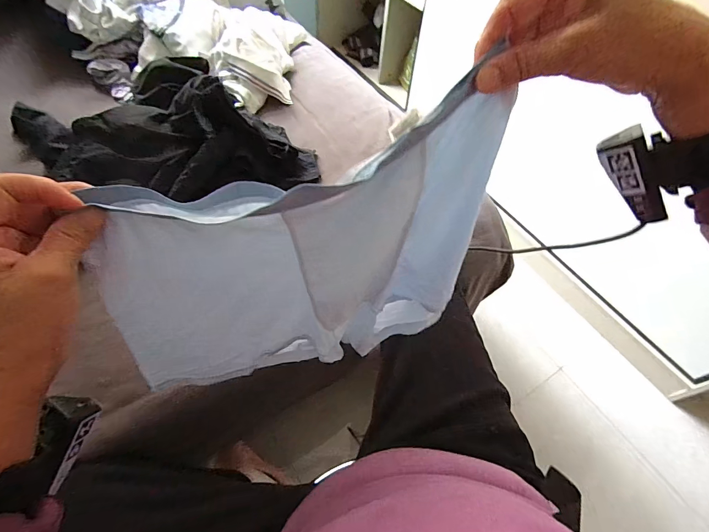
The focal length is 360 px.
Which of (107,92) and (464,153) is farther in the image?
(107,92)

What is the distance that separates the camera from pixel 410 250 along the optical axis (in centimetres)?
35.0

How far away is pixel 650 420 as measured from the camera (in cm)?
103.7

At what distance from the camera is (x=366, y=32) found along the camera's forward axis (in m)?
1.84

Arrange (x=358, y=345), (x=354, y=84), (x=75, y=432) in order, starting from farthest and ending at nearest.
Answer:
1. (x=354, y=84)
2. (x=358, y=345)
3. (x=75, y=432)

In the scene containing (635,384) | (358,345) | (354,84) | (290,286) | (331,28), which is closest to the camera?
(290,286)

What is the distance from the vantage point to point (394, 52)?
5.210 ft

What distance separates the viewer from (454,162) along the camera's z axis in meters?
0.28

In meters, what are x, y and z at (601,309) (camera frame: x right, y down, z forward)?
(0.776, 0.137, 1.132)

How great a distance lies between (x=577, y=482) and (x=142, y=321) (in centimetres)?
112.7

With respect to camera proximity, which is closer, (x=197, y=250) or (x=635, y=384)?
(x=197, y=250)

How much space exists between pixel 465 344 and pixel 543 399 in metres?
0.75

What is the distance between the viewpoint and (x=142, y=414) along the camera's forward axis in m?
0.51

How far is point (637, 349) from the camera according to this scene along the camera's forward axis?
3.509 ft

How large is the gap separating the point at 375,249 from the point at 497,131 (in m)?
0.14

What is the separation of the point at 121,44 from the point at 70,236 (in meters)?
1.00

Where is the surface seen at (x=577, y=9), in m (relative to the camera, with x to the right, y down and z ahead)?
(0.132, -0.152, 0.214)

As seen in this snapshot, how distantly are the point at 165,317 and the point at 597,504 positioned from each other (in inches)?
44.53

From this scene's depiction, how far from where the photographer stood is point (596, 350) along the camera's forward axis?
1150mm

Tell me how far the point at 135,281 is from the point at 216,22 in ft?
3.07

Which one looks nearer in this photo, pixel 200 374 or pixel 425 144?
pixel 425 144

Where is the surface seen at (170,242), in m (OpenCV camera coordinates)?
(-0.142, -0.018, 0.279)

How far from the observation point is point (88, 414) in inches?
10.47
